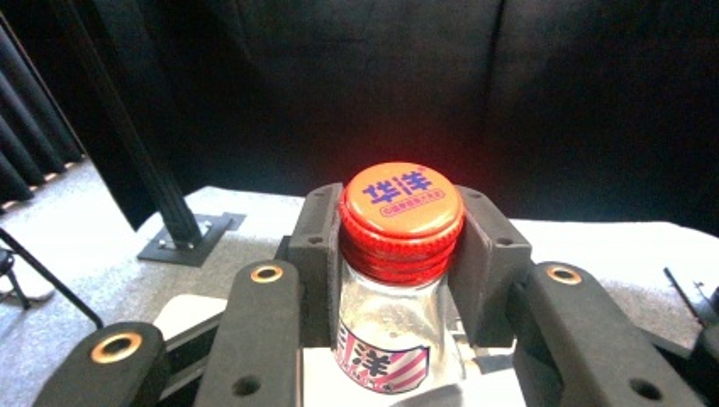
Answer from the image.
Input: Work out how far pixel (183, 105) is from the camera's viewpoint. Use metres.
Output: 1.347 m
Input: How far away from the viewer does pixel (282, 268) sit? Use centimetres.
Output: 7.3 cm
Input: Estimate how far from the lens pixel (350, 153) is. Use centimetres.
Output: 131.7 cm
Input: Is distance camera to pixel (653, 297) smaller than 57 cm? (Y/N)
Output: N
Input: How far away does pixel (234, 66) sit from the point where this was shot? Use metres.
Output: 1.201 m
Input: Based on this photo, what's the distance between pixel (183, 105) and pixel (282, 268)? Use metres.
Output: 1.470 m
